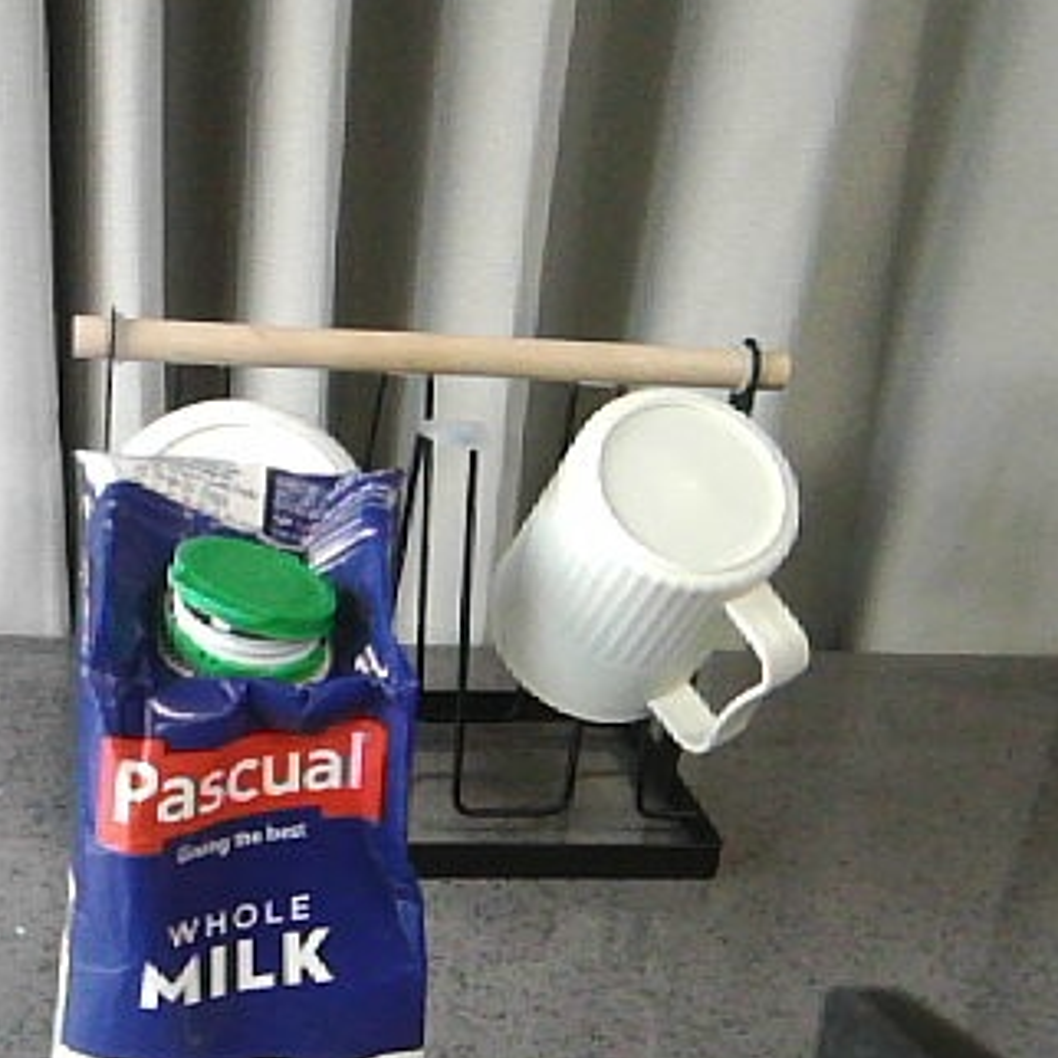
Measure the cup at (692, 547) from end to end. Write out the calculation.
Actual size: about 11.4 cm
Endpoints: (589, 718), (763, 432)
Apparent size = sqrt((763 - 589)^2 + (718 - 432)^2) = 335 px
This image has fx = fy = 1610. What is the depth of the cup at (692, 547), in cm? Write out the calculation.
Distance from the camera = focal length * actual size / apparent size = 1610 * 11.4 / 335 = 54.8 cm
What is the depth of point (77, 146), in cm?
64.1
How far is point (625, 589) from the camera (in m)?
0.503
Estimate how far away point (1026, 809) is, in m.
0.650
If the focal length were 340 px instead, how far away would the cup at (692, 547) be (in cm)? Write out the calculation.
Distance from the camera = focal length * actual size / apparent size = 340 * 11.4 / 335 = 11.6 cm
